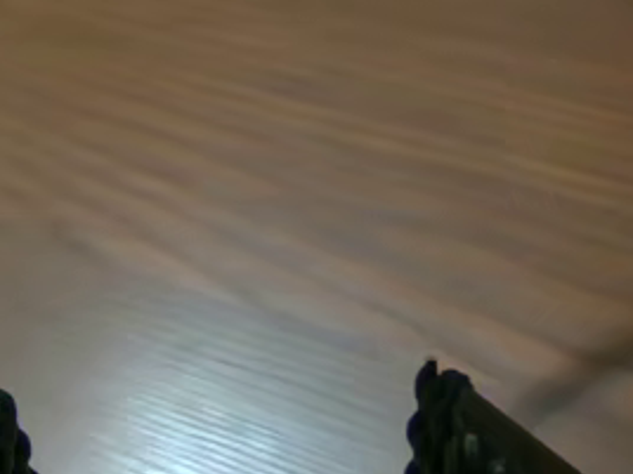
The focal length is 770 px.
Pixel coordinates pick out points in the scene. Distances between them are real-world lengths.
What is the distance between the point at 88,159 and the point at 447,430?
28.0 cm

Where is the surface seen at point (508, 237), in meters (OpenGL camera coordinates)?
(0.072, 0.001, -0.310)

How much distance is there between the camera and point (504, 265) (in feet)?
1.020

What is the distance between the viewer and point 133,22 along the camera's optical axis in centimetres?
32.7

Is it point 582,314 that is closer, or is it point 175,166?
point 582,314

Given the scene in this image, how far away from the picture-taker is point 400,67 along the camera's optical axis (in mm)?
310

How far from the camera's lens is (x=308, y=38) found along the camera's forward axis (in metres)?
0.315

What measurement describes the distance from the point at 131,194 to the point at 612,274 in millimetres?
195

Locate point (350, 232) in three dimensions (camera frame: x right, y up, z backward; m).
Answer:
(0.013, 0.002, -0.319)

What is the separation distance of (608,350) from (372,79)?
0.443 feet

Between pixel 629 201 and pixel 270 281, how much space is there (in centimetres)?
14.0

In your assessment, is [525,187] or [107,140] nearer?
[525,187]

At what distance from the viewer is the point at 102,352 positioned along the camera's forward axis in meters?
0.343

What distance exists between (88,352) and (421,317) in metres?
0.148

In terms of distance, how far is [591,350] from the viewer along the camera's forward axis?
0.309 m

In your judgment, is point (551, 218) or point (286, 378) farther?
point (286, 378)

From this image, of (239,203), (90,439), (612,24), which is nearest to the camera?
(612,24)

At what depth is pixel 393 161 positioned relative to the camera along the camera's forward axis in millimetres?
314

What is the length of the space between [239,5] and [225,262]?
11.0 cm

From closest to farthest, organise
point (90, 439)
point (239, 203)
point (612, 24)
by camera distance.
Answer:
point (612, 24) < point (239, 203) < point (90, 439)

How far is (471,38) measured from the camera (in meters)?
0.305

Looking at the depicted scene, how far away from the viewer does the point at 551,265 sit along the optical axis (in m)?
0.308

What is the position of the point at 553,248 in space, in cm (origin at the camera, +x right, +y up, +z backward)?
(8.8, -0.4, -30.7)
